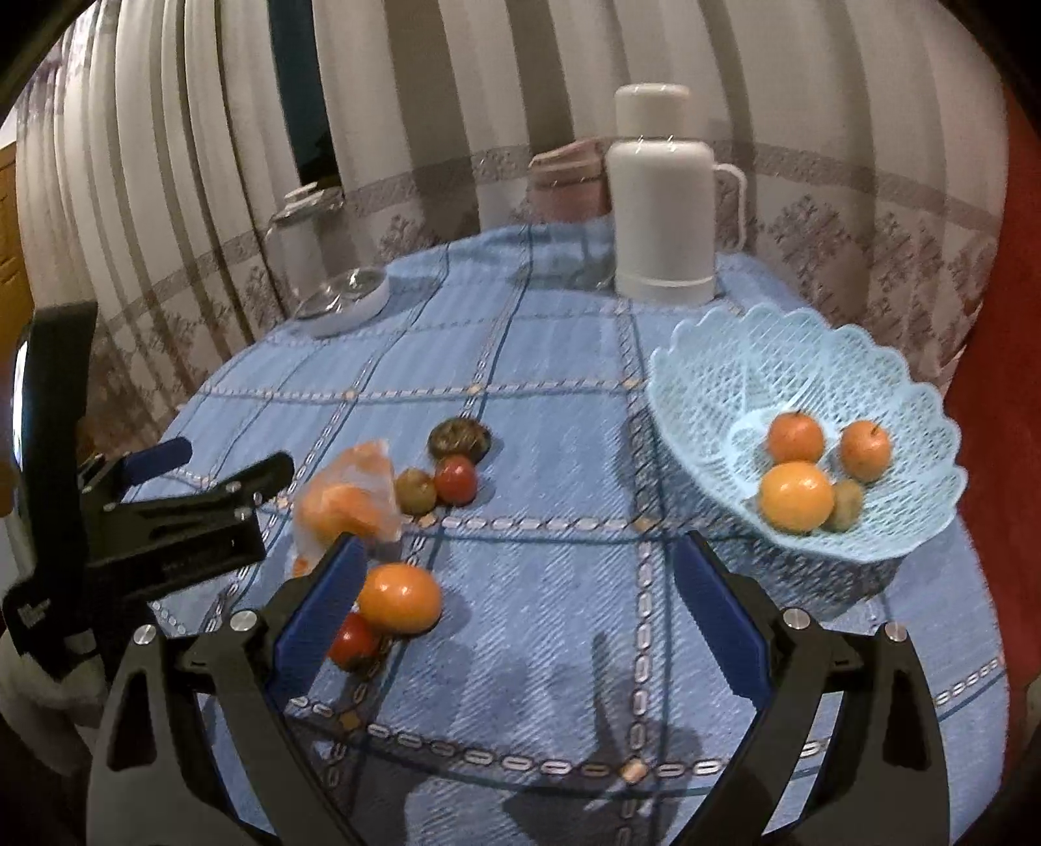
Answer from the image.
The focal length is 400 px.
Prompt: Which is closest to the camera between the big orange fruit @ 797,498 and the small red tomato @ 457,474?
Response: The big orange fruit

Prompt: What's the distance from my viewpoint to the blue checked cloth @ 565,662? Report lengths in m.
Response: 0.157 m

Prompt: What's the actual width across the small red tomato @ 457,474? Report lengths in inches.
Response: 1.0 in

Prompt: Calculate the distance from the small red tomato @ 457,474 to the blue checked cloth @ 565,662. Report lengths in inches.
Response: 4.9 in

